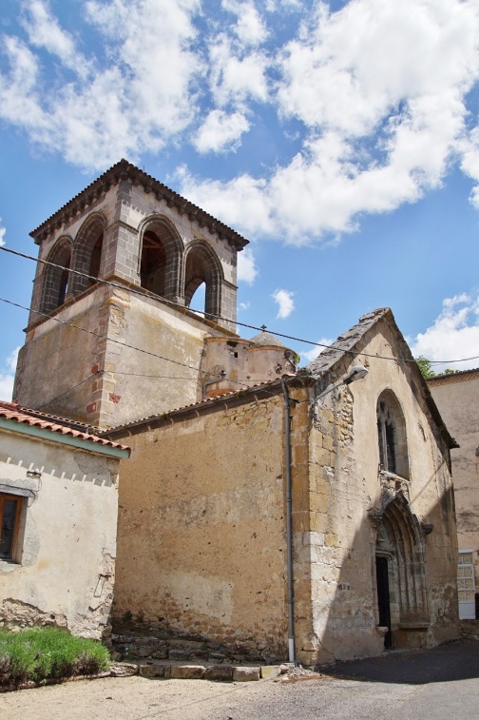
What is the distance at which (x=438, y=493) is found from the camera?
563 inches

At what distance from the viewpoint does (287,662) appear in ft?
28.4

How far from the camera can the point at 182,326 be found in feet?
58.0

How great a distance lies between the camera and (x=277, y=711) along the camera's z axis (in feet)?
19.9

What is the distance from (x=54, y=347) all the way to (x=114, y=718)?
13047 mm

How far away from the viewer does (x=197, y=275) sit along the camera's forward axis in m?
20.8

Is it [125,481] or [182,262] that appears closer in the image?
[125,481]

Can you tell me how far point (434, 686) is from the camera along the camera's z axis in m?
7.45

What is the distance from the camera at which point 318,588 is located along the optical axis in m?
9.05

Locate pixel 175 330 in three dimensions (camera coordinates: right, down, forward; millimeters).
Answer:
(-1822, -830, 17383)

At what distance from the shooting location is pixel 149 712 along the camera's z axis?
5.94m

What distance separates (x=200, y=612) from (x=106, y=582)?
2004 mm

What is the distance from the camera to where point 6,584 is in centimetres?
777

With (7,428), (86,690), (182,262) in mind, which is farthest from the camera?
(182,262)

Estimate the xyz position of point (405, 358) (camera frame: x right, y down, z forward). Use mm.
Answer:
(3827, -39, 14088)

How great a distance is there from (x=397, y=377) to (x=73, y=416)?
7.99 meters

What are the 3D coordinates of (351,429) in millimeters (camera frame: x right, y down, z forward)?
(2027, 1262, 11029)

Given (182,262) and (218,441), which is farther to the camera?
(182,262)

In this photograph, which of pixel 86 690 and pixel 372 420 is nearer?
pixel 86 690

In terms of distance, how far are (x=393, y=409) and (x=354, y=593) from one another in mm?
4709

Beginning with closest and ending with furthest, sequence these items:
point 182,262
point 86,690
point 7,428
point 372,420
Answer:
1. point 86,690
2. point 7,428
3. point 372,420
4. point 182,262

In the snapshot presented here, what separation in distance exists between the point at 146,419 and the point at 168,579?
10.4 ft

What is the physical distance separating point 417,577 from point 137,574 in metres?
5.66
